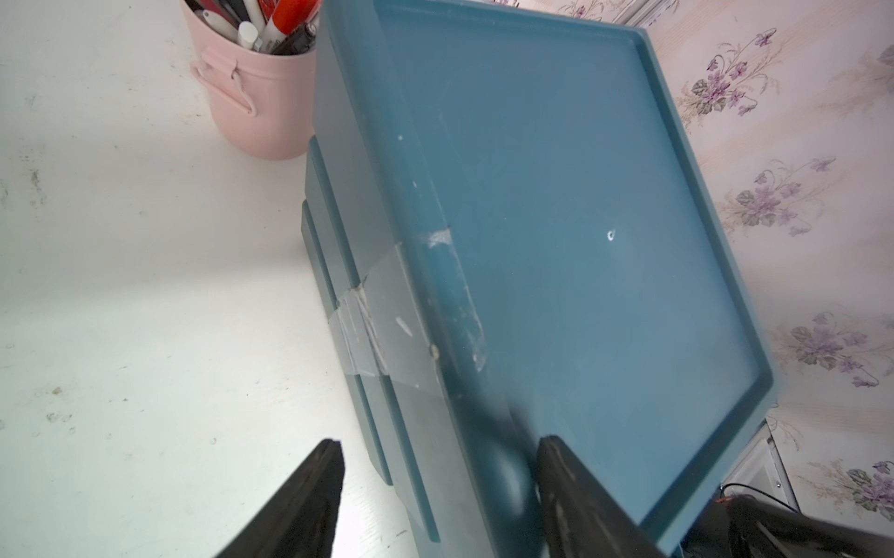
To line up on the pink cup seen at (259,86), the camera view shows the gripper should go up.
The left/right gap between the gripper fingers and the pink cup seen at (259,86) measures 13 cm left.
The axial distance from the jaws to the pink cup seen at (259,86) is 19 cm.
